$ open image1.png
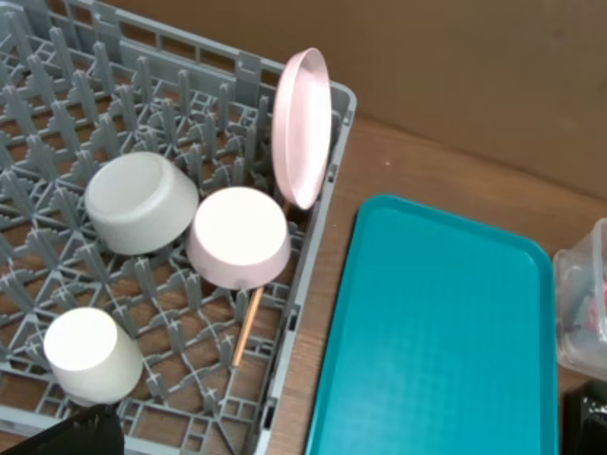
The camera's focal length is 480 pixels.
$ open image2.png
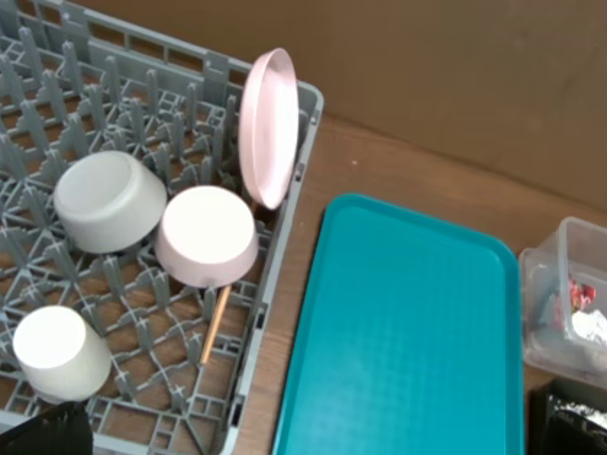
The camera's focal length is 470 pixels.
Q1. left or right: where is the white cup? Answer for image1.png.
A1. left

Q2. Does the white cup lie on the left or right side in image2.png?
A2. left

